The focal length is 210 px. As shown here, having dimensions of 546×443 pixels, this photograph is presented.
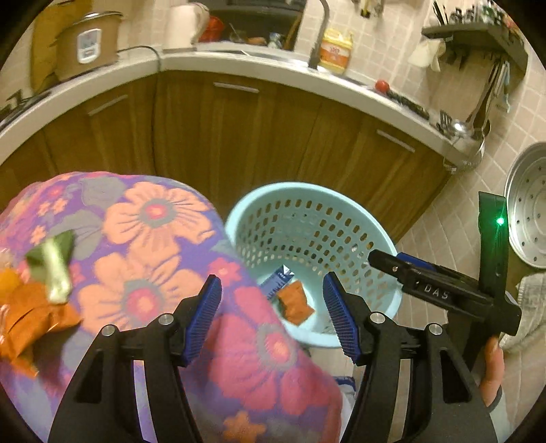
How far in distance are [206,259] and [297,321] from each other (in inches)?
12.18

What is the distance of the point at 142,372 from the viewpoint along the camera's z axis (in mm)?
99

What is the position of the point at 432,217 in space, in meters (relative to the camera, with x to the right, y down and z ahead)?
(0.573, -0.027, 0.595)

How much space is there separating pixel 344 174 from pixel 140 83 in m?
0.71

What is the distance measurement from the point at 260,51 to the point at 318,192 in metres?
0.95

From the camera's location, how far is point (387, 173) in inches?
23.45

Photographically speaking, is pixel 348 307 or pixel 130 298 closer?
pixel 348 307

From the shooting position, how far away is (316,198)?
1.216 feet

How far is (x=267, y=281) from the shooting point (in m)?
0.44

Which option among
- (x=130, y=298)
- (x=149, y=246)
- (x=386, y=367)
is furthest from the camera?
(x=149, y=246)

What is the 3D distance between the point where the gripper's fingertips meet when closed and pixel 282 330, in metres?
0.05

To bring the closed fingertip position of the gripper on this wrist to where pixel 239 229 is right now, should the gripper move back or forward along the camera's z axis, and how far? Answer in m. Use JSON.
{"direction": "forward", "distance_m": 0.148}

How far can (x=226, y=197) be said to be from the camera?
841mm

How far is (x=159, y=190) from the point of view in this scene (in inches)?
8.10

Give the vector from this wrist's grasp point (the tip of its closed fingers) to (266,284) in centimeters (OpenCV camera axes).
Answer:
(-1.5, 8.9, 30.3)

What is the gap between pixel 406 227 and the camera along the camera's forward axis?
0.72m

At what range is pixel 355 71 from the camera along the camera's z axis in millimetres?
790

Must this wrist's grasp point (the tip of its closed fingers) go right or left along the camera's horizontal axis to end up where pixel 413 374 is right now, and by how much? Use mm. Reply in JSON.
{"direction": "right", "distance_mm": 55}

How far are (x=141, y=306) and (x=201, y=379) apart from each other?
71 mm

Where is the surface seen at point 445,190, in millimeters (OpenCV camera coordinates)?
(603, -123, 541)

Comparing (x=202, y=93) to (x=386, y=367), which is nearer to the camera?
(x=386, y=367)

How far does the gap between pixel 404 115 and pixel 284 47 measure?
0.77 m

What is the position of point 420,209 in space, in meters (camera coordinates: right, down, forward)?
(0.554, -0.059, 0.649)

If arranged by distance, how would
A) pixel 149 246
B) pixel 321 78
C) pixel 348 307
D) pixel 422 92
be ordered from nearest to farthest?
pixel 348 307 < pixel 149 246 < pixel 321 78 < pixel 422 92

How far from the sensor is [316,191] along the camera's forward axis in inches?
14.20

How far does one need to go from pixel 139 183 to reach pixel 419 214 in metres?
0.85

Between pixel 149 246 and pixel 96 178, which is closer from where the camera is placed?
pixel 149 246
